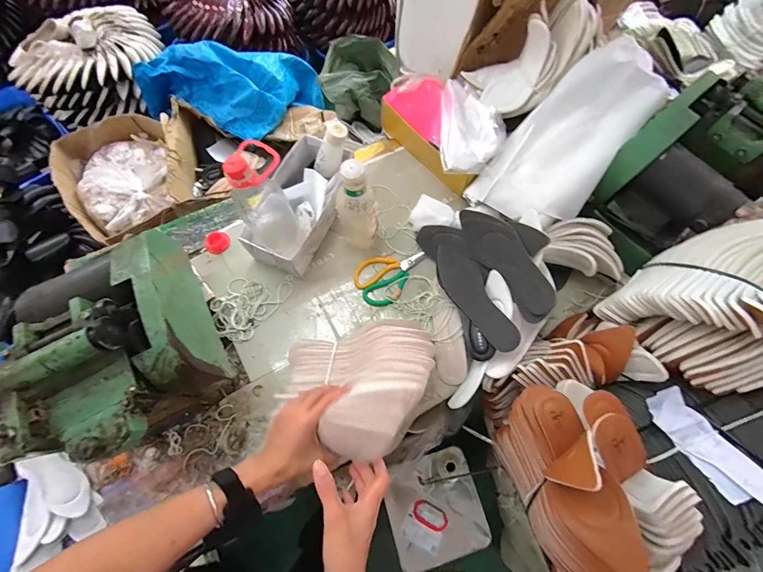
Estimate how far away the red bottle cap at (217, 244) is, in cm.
75.3
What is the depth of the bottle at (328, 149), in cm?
70.2
